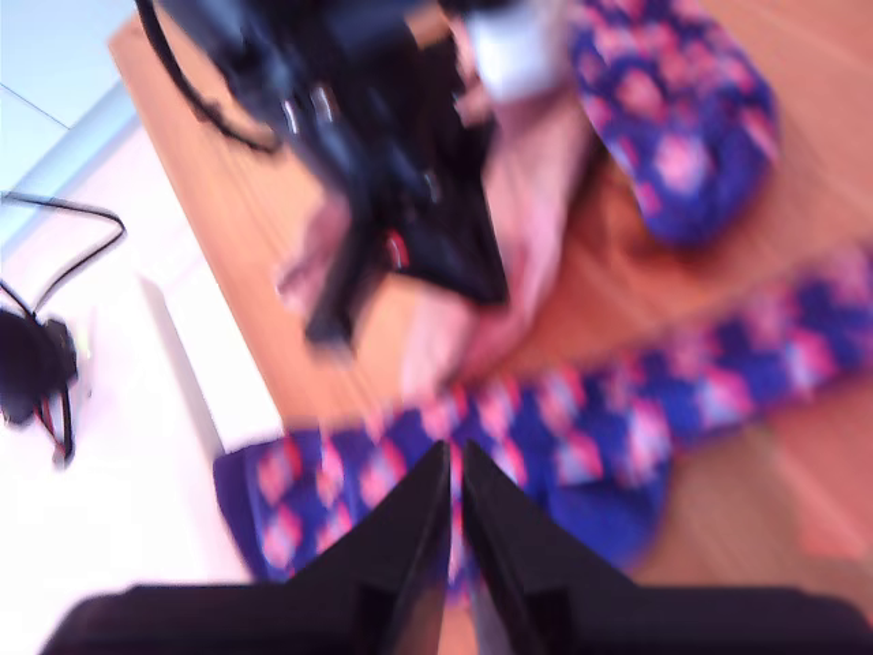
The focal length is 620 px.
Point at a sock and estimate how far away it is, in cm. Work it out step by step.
Pixel: (679, 105)
Edges: (603, 141), (750, 63)
Size in the image = √((750 - 603)² + (141 - 63)²) = 166 px
True size ≈ 6.8 cm
Depth = focal length × true size / size in the image = 620 × 6.8 / 166 = 25.4 cm
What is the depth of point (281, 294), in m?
0.338
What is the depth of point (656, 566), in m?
0.233
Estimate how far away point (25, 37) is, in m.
1.596
